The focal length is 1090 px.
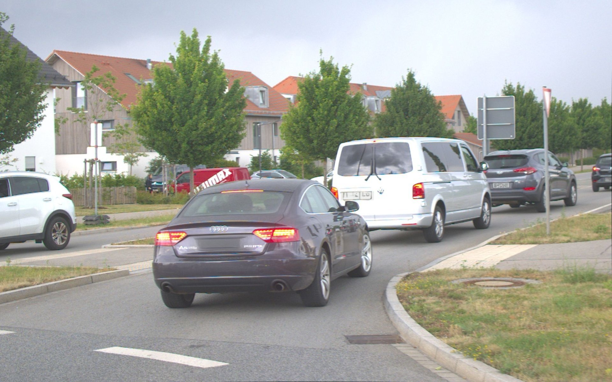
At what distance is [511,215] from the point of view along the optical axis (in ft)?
92.4

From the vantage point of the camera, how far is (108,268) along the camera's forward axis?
16387mm

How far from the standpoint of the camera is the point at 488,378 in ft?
24.9

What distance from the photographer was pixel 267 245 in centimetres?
1101

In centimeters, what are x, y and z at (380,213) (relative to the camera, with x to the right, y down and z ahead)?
(136, 47, 1946)

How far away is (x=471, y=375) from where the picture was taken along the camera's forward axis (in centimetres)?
787

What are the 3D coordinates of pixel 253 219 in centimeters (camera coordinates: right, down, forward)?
(-52, 33, 1115)

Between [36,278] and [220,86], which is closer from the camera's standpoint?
[36,278]

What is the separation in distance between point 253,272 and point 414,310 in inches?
64.7

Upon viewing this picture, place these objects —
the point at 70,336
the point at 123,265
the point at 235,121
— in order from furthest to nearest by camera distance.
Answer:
the point at 235,121, the point at 123,265, the point at 70,336

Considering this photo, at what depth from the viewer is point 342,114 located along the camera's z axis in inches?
2029

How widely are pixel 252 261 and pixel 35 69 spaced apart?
21.8 meters

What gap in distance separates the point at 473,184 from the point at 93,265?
7969 mm

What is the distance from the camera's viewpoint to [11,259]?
63.9ft

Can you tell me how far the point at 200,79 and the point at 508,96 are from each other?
35872 millimetres

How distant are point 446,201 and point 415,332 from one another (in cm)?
1058

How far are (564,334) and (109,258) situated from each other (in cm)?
1127

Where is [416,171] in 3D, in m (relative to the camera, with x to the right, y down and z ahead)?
(1.99, -0.28, 19.33)

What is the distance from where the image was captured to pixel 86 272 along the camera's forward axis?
619 inches

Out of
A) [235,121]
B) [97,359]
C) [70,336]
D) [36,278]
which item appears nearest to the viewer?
[97,359]

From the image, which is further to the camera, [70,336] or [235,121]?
[235,121]

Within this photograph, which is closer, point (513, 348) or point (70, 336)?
point (513, 348)

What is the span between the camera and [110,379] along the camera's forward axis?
26.2ft
